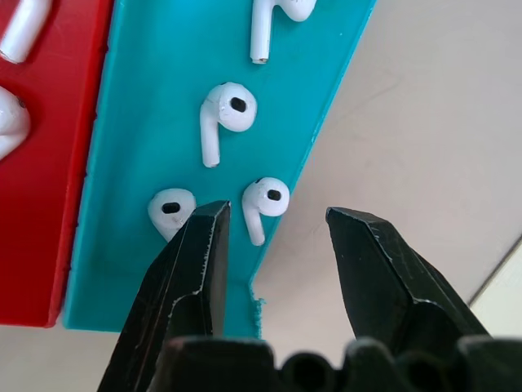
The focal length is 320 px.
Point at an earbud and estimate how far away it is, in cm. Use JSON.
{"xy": [229, 105], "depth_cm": 11.1}
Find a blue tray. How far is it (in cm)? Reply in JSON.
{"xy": [174, 48], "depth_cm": 10.4}
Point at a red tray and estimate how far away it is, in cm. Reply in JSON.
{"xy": [51, 98], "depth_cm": 10.1}
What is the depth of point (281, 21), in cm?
11.1
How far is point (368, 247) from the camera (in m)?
0.08
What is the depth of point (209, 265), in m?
0.07
